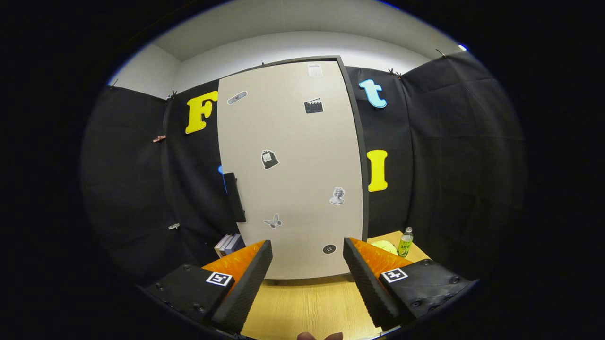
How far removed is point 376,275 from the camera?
6.6cm

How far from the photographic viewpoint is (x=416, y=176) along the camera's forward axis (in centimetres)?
94.0

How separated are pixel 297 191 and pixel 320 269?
1.063ft

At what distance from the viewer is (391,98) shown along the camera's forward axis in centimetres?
88.5

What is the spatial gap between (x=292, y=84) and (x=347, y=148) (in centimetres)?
23.5

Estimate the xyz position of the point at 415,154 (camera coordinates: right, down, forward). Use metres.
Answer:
(0.805, -0.181, 0.923)

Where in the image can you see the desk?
(307, 307)

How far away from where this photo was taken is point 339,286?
0.472m

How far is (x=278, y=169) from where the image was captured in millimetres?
360

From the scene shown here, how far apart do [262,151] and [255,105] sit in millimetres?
139

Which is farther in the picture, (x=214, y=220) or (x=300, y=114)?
(x=214, y=220)

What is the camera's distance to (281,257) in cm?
40.6

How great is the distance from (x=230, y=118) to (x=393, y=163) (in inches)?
39.98

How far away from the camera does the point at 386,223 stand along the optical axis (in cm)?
102.7

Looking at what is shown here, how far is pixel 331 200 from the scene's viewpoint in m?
0.376

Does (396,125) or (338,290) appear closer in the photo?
(338,290)

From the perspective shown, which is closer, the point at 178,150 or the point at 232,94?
the point at 232,94

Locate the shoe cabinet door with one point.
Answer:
[293, 165]

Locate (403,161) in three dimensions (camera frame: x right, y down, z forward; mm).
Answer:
(704, -123, 954)
